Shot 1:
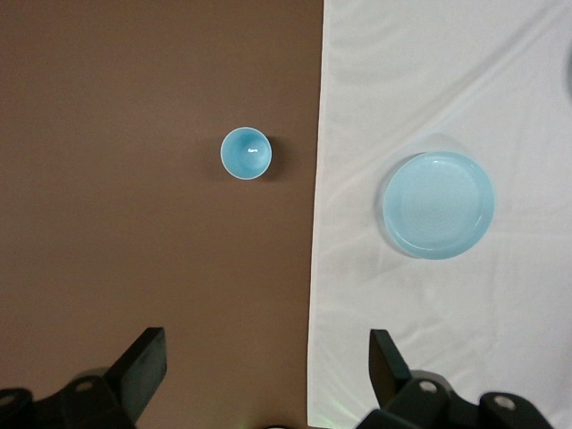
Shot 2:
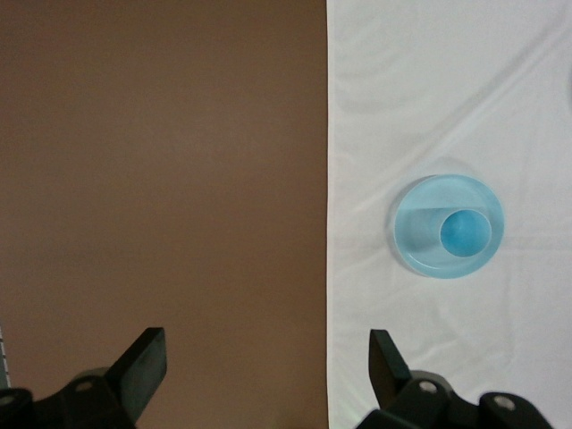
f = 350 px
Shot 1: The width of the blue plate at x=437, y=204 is 19.1 cm.
